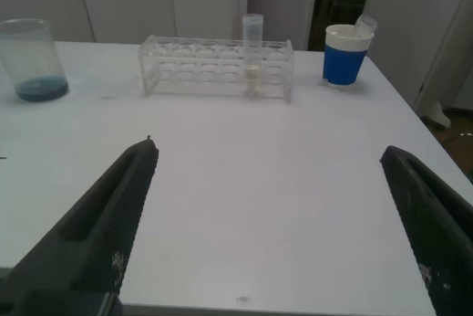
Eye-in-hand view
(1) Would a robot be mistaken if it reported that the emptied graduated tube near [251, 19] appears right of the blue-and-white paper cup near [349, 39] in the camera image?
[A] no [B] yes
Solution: B
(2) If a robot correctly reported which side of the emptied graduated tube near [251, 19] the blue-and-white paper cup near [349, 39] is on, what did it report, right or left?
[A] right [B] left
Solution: A
